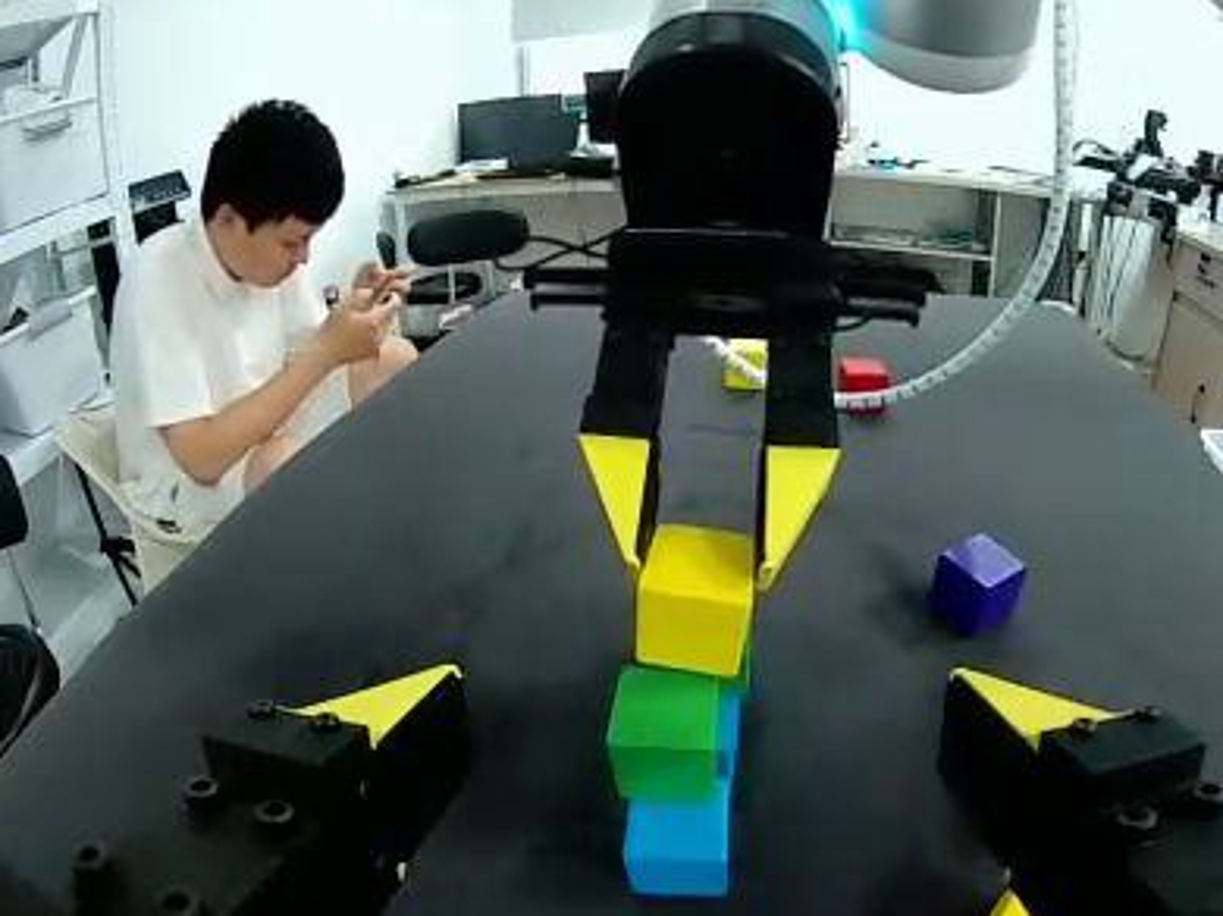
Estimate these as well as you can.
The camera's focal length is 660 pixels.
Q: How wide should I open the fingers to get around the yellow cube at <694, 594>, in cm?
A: 3.0 centimetres
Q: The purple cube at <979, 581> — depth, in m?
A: 0.264 metres
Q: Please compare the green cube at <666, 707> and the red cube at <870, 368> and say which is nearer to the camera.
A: the green cube
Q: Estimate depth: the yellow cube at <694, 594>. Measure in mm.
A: 174 millimetres
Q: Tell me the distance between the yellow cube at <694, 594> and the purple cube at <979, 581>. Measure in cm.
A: 15.3 centimetres
